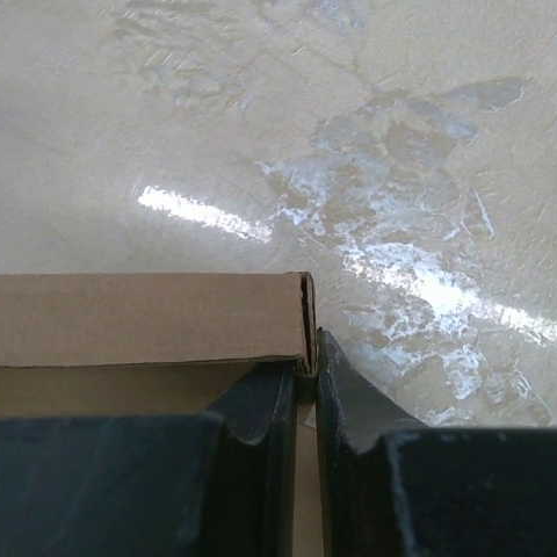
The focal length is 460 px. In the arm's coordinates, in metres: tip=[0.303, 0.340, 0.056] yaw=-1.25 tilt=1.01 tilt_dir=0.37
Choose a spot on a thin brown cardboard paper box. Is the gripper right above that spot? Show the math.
Thin brown cardboard paper box: pixel (27, 345)
Going straight down, the gripper lands at: (306, 340)
Gap right in the picture ≈ -0.058 m
Gap up in the picture ≈ -0.001 m
Picture right, in the arm's axes = (cos(yaw), sin(yaw)) = (cos(-1.25), sin(-1.25)) = (0.315, -0.949)
Picture up, in the arm's axes = (-sin(yaw), cos(yaw)) = (0.949, 0.315)
Move = gap right * picture right + gap up * picture up = -0.058 * (0.315, -0.949) + (-0.001) * (0.949, 0.315) = (-0.019, 0.055) m
Goal = tip + move = (0.303, 0.340) + (-0.019, 0.055) = (0.284, 0.395) m
Distance to move = sqrt((-0.019)^2 + 0.055^2) = 0.058 m
Lined up (within 0.02 m)? 0.058 >= 0.02, so no
